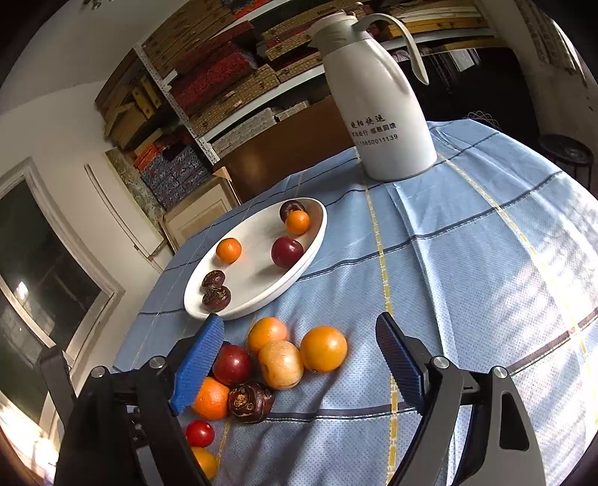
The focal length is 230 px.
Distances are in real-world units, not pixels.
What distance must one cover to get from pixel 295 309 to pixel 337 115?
1043 mm

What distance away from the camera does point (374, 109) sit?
0.27 meters

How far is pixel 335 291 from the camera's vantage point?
0.24 meters

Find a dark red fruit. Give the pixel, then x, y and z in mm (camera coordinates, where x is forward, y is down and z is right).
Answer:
(232, 365), at (185, 99, -62)

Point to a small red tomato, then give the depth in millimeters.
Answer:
[200, 433], 149 millimeters

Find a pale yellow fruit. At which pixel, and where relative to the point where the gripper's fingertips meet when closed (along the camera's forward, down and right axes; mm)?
[280,365], offset (34, 48, -17)

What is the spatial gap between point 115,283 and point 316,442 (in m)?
1.47

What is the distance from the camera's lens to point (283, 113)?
103.3 cm

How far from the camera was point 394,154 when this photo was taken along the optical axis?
0.31m

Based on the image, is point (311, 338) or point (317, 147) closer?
point (311, 338)

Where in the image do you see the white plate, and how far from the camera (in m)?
[262,295], 0.230 m

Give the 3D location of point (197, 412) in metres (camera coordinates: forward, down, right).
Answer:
(0.164, 0.149, -0.098)

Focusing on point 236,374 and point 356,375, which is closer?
point 356,375

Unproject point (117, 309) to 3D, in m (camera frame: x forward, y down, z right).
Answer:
(1.008, 0.322, -1.075)

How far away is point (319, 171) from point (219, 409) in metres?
0.52

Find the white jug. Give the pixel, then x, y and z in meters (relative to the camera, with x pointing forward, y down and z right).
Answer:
(378, 111), at (0.275, -0.208, 0.112)

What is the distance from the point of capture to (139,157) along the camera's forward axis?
4.080ft

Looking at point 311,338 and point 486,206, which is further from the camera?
point 486,206

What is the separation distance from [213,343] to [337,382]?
0.10 metres

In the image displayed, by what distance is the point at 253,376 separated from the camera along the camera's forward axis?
0.654 ft

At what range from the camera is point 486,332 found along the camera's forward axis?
0.12 meters

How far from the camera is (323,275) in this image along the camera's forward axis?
266mm
